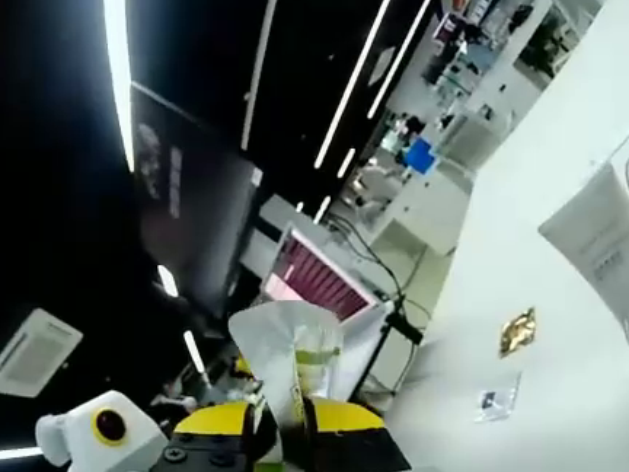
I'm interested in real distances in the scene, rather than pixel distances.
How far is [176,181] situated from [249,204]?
0.198 m

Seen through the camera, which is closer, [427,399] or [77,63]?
[427,399]

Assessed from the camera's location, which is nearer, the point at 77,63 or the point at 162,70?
the point at 77,63

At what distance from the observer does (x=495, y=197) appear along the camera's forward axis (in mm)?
756

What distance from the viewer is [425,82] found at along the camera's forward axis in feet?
15.831

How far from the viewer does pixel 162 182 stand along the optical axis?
617mm

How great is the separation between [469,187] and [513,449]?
2.454 m

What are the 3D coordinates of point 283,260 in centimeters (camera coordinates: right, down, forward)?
(-6.9, 5.3, 67.9)

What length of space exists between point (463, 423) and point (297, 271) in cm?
45.9

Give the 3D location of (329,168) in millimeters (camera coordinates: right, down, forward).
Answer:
(303, -1288, 5782)

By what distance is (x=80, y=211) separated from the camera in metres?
1.928

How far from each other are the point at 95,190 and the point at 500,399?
2.622 m

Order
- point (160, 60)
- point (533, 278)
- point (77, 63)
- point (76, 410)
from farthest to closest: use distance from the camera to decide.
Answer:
1. point (160, 60)
2. point (77, 63)
3. point (533, 278)
4. point (76, 410)

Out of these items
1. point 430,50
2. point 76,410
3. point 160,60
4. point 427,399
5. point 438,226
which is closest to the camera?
point 76,410

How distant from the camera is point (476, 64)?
2699 millimetres

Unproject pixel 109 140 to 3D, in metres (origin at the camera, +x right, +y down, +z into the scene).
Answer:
(-1.483, -0.757, 1.854)

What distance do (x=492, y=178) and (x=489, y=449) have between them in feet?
2.777

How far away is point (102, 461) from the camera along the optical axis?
116 mm

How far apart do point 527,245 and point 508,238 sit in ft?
0.301

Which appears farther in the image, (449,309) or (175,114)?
(449,309)

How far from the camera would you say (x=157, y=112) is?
0.488m

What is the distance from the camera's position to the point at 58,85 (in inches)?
48.46

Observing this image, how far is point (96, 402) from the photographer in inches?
5.72
